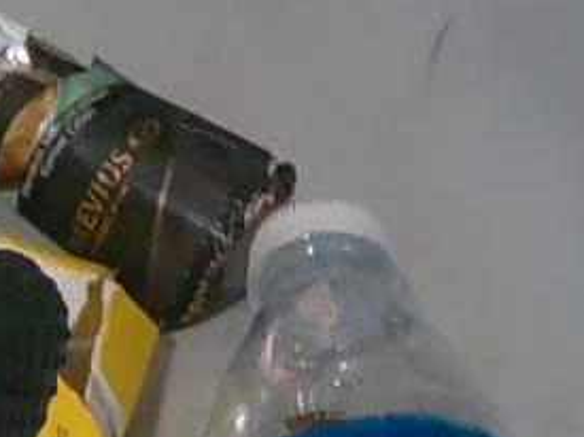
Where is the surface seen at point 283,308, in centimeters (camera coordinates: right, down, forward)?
(-0.1, 1.6, 15.3)

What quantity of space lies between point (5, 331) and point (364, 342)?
7.5 centimetres

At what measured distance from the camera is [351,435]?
12.4 cm

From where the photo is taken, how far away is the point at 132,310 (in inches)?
6.80

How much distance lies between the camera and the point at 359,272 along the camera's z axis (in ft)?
0.523

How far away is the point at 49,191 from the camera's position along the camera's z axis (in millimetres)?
191

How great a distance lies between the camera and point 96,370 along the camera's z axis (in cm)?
15.6

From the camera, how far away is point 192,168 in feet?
0.615

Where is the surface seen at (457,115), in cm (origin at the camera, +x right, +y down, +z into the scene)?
(4.8, -3.0, 25.1)

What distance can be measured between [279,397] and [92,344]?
0.132ft

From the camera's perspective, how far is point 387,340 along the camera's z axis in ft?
0.483

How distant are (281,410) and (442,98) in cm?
14.7

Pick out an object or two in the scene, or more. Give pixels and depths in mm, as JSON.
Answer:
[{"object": "dark snack wrapper", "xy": [139, 183], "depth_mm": 186}]

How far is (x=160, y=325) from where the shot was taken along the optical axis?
0.185 meters
